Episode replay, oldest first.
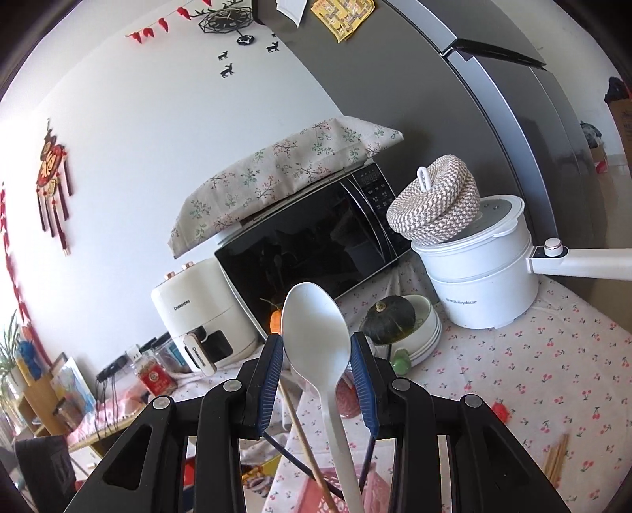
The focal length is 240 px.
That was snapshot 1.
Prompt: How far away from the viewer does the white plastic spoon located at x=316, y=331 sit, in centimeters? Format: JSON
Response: {"answer_cm": 13.7}

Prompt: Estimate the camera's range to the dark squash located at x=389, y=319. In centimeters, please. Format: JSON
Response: {"answer_cm": 40.4}

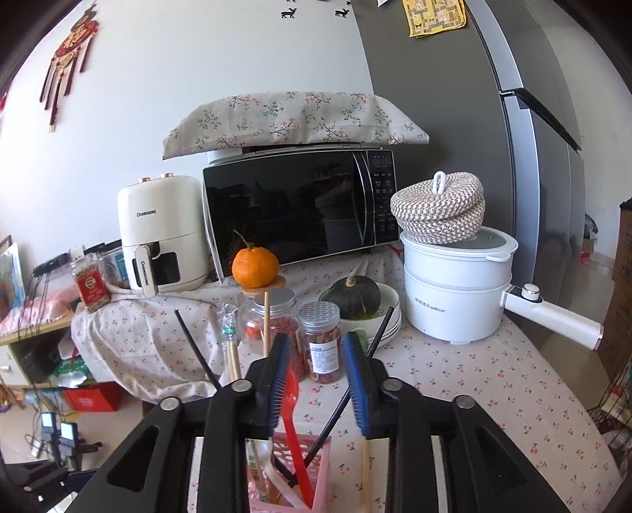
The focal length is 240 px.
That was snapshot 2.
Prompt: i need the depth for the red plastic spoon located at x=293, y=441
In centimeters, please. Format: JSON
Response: {"answer_cm": 16.3}

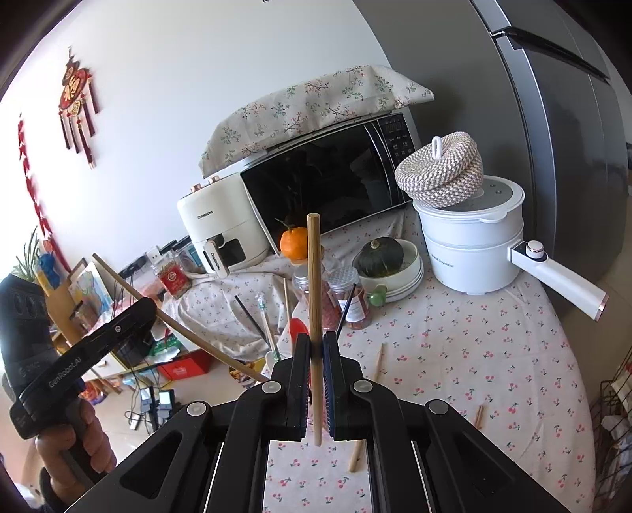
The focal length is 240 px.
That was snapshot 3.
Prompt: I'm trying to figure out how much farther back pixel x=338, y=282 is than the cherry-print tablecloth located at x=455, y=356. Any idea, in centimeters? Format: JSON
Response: {"answer_cm": 9.6}

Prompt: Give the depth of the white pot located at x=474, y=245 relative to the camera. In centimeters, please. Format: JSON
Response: {"answer_cm": 34.5}

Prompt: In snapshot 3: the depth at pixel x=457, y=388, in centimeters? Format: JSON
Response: {"answer_cm": 29.1}

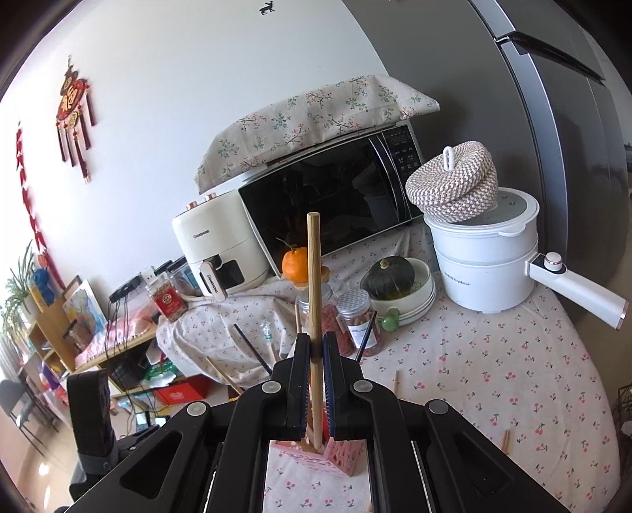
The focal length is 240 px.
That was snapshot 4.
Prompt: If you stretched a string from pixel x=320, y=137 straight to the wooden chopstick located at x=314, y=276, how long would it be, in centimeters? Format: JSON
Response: {"answer_cm": 47.3}

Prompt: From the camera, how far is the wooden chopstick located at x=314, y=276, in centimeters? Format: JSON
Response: {"answer_cm": 12.4}

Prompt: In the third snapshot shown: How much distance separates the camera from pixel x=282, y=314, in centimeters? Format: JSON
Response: {"answer_cm": 73.0}

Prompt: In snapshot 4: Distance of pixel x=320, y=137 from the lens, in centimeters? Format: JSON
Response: {"answer_cm": 47.9}

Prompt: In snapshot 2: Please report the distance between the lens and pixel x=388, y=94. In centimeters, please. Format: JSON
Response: {"answer_cm": 66.9}

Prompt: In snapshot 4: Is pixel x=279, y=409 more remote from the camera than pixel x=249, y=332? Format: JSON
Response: {"answer": false}

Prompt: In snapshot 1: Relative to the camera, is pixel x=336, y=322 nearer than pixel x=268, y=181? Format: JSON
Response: {"answer": true}

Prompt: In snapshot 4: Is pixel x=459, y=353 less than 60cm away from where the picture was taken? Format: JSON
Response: {"answer": true}

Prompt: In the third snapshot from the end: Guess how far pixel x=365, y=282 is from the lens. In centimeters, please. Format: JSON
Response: {"answer_cm": 43.3}

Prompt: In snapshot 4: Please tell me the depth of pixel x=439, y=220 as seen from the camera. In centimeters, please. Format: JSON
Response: {"answer_cm": 36.2}

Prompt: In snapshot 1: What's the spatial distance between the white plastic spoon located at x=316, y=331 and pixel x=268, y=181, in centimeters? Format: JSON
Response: {"answer_cm": 43.5}

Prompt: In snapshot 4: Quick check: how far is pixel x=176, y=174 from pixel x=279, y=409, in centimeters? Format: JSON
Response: {"answer_cm": 98.1}

